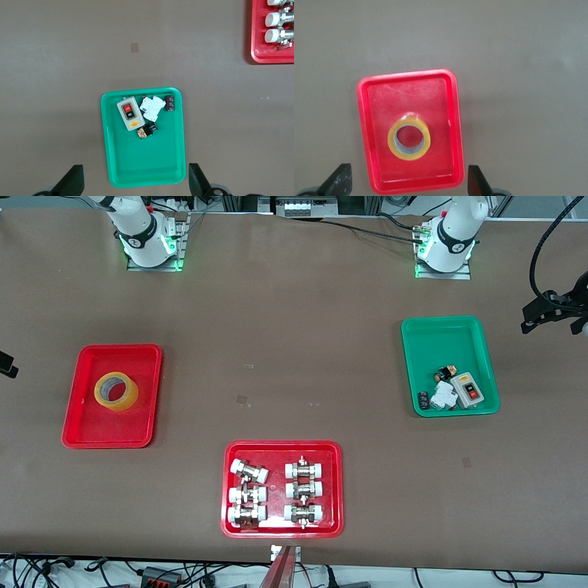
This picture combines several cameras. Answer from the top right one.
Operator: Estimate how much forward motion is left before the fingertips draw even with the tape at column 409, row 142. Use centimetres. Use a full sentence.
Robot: The gripper's remaining advance to be level with the tape at column 409, row 142 is 39.8 centimetres.
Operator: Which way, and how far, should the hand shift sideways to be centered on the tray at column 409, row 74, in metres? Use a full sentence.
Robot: The TCP must translate sideways to align with the tray at column 409, row 74, by 0.028 metres left.
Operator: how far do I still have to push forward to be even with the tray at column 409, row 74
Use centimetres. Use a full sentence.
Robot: The along-axis distance from the fingertips to the tray at column 409, row 74 works out to 38.2 centimetres.
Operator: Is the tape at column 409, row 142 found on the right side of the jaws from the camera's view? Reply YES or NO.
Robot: NO
